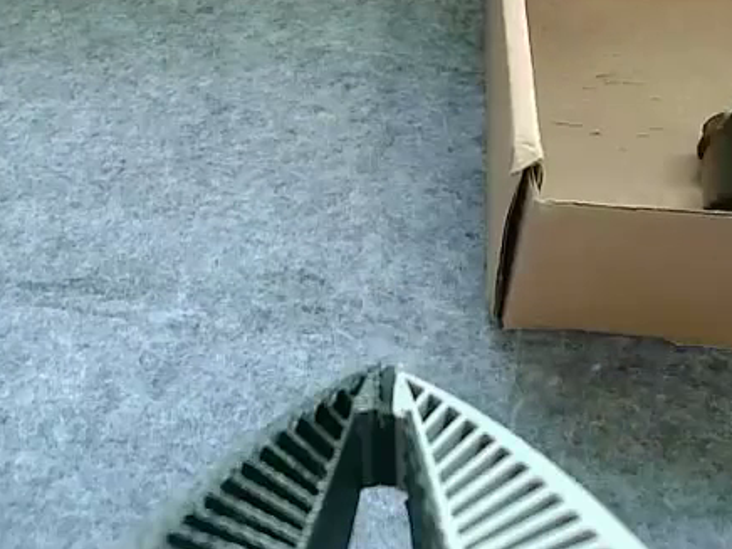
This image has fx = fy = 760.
sensor-to-spot at 628,83 distance: 26.2 centimetres
the spot at 71,51 camera distance: 28.8 centimetres
Euclidean the spot at 648,15–the spot at 225,125: 16.4 centimetres
